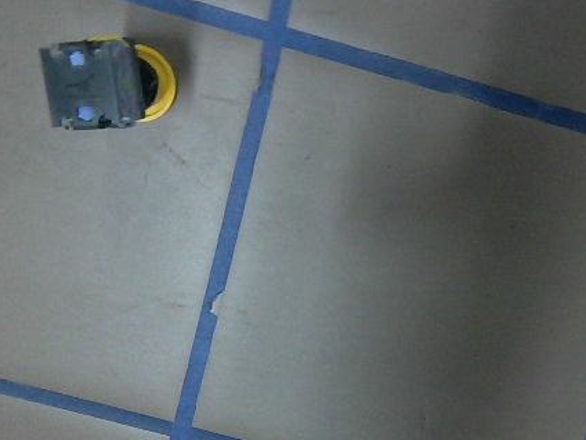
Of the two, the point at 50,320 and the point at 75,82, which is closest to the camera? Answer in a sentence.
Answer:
The nearer one is the point at 75,82.
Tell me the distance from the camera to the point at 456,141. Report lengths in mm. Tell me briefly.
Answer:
Close to 327 mm.
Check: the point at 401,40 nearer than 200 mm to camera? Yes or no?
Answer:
no
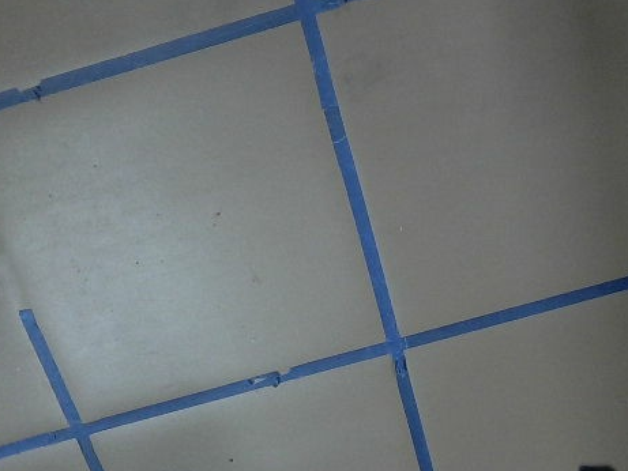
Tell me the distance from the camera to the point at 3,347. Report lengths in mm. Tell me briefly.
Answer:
Close to 458 mm.
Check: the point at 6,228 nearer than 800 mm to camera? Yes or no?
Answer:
yes
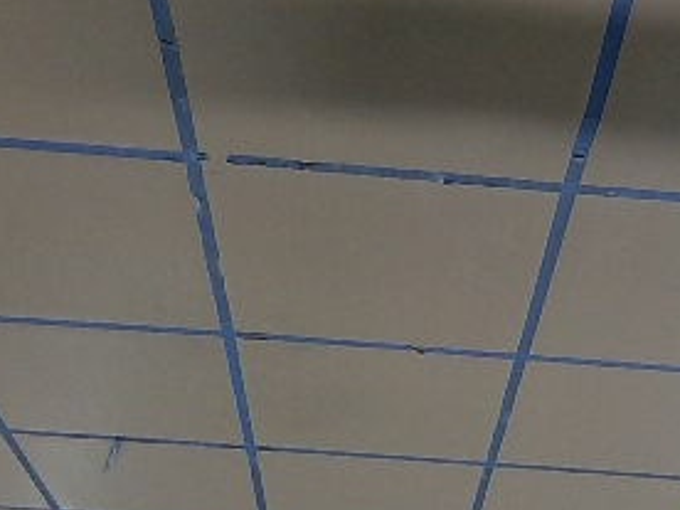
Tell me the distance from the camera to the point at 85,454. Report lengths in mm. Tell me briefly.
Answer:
Close to 1180 mm.
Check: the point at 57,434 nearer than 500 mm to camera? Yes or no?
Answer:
no
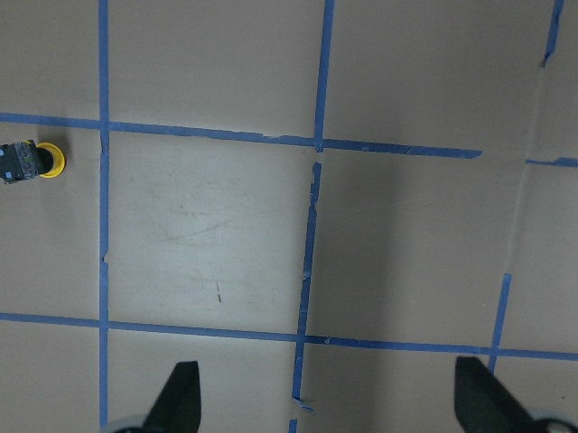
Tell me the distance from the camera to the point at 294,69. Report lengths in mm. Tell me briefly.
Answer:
Close to 454 mm.
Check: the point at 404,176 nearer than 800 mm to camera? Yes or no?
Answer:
yes
